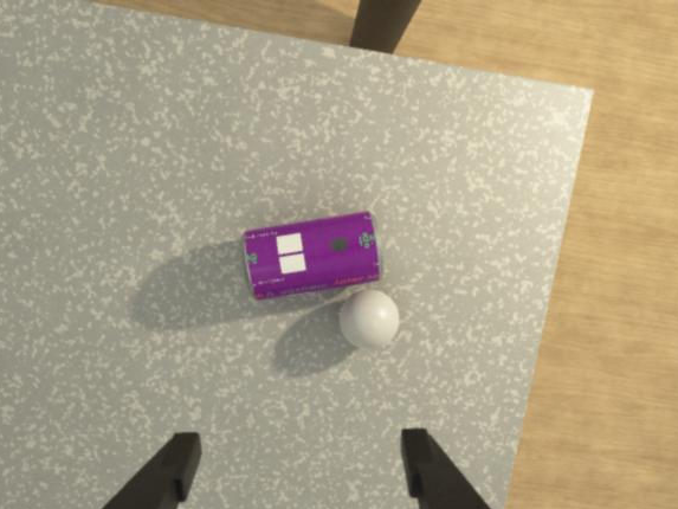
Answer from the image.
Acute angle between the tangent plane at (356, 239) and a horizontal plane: 19°
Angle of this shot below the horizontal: 84°
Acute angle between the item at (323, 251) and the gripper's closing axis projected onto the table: 8°
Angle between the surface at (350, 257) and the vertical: 84°
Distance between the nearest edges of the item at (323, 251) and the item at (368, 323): 0.3 inches
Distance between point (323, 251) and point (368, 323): 3.1 inches
